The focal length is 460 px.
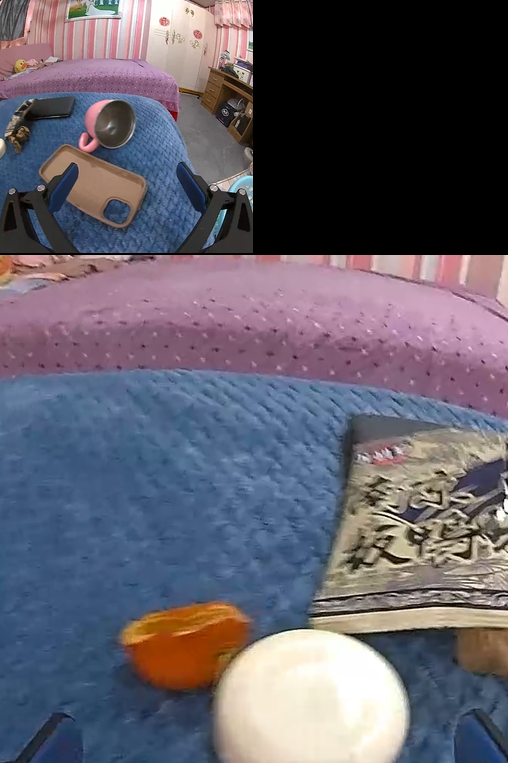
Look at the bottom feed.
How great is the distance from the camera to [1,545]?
0.634 ft

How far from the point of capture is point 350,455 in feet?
0.835

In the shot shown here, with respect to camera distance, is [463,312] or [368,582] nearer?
[368,582]

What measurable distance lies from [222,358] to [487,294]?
182.2 centimetres

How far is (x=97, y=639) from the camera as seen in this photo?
0.515ft

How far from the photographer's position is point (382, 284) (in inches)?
57.95

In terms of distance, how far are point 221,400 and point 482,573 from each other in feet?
0.714

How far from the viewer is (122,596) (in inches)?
6.87

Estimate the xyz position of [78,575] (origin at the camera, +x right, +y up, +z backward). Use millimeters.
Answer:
(-74, -26, -182)

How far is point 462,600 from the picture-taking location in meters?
0.135

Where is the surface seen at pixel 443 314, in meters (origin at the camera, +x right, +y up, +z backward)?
(0.455, 0.500, -1.000)

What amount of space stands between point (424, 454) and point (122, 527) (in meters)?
0.144

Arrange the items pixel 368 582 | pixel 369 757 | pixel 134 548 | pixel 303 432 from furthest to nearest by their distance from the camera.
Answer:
pixel 303 432, pixel 134 548, pixel 368 582, pixel 369 757

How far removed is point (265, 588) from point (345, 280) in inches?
61.07

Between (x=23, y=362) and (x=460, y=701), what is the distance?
104.5cm

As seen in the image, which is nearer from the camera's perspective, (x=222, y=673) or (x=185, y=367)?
(x=222, y=673)

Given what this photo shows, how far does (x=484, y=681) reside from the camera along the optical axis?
14.7 cm

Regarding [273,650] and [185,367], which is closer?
[273,650]

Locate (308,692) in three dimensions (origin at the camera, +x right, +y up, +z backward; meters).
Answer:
(0.016, -0.053, -0.127)

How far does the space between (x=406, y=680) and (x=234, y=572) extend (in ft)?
0.267

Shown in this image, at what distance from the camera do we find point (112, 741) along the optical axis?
12.5 centimetres

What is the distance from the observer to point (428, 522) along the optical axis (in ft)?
0.545

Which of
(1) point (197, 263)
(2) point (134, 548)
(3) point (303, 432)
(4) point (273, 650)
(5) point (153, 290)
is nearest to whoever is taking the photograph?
(4) point (273, 650)
